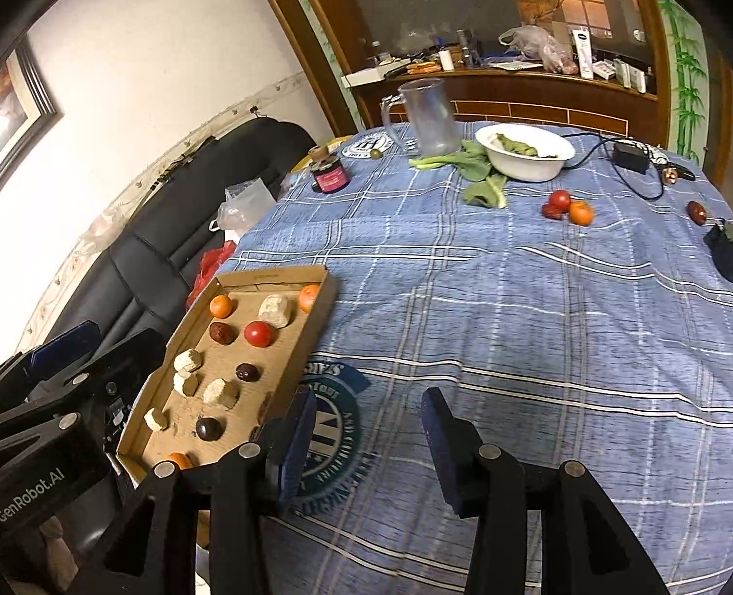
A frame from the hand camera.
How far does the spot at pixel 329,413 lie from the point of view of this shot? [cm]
24.4 cm.

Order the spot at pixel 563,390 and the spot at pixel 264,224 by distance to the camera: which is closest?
The spot at pixel 563,390.

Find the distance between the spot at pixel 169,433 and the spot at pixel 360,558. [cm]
26.6 cm.

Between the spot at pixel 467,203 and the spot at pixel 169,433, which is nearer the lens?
The spot at pixel 169,433.

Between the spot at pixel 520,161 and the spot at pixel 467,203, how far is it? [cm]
9.9 cm.

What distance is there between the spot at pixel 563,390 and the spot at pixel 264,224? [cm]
51.8 cm.

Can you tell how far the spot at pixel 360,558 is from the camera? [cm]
14.8 cm.

